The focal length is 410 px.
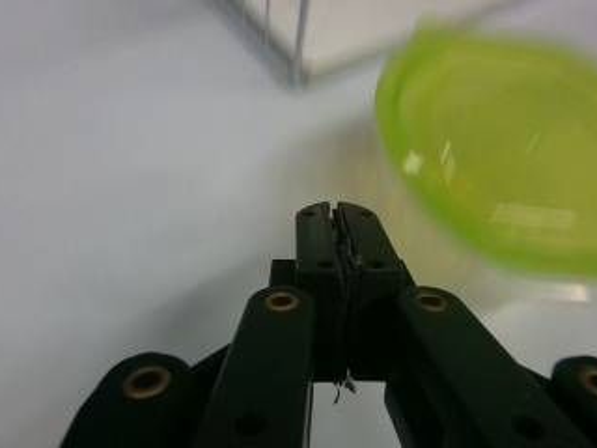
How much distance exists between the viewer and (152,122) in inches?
7.51

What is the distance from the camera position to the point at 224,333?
145 millimetres

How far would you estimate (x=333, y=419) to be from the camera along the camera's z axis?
0.443 ft

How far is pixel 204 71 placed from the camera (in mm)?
211

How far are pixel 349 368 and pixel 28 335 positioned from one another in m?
0.117

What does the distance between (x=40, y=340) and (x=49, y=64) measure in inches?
5.56

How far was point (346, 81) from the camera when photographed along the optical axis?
0.221m

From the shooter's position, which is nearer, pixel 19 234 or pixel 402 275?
pixel 402 275

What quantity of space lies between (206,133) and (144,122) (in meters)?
0.030

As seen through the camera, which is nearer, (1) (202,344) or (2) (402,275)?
(2) (402,275)

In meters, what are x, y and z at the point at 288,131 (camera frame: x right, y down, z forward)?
(-0.005, -0.045, 0.197)

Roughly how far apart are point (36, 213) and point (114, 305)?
5.3 centimetres

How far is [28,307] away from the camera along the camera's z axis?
142 mm

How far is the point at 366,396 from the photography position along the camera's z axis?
14.0 cm

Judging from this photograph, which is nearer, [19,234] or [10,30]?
[19,234]

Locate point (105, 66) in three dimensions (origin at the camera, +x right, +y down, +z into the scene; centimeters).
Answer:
(-9.9, -8.1, 20.5)

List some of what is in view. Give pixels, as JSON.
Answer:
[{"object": "green lid", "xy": [536, 168]}]

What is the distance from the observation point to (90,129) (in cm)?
18.4
